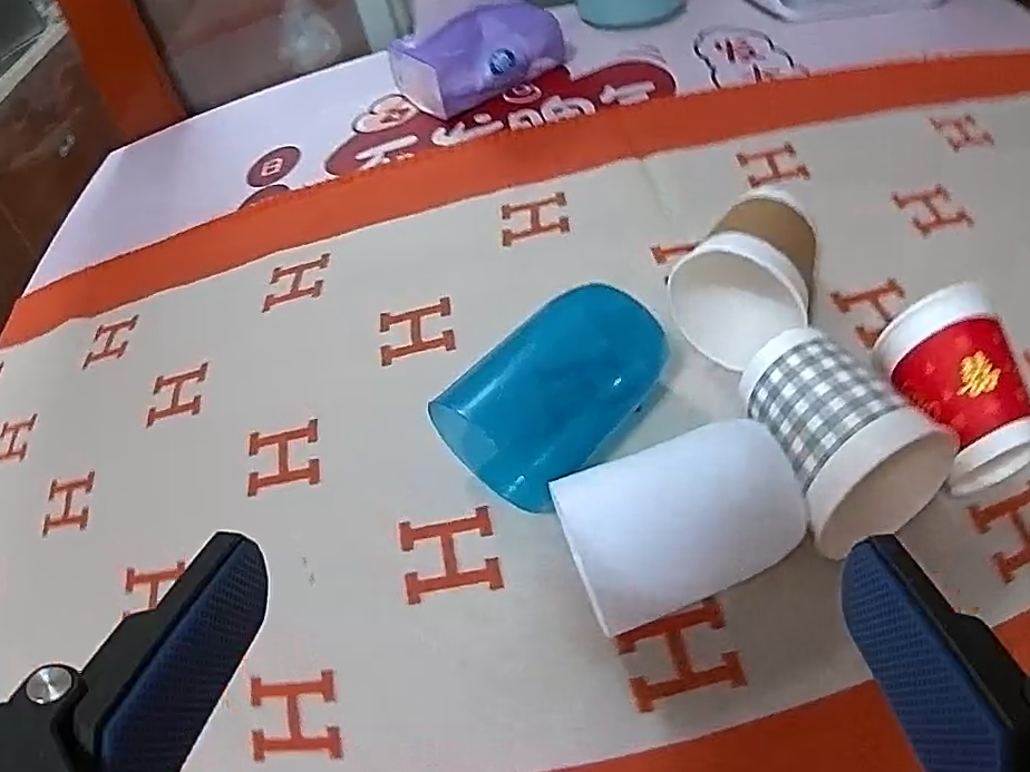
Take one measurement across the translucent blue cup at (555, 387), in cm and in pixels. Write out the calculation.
Real span ≈ 6.7 cm
Edge pixels: (506, 338), (610, 442)
Span in the image = √((610 - 506)² + (442 - 338)²) = 147 px
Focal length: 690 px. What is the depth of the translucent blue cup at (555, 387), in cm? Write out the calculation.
Distance = focal length × real span / span in the image = 690 × 6.7 / 147 = 31.4 cm
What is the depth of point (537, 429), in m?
0.285
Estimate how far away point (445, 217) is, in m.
0.473
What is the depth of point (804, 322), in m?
0.301
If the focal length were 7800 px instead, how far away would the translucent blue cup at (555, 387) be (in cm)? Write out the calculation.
Distance = focal length × real span / span in the image = 7800 × 6.7 / 147 = 355.5 cm
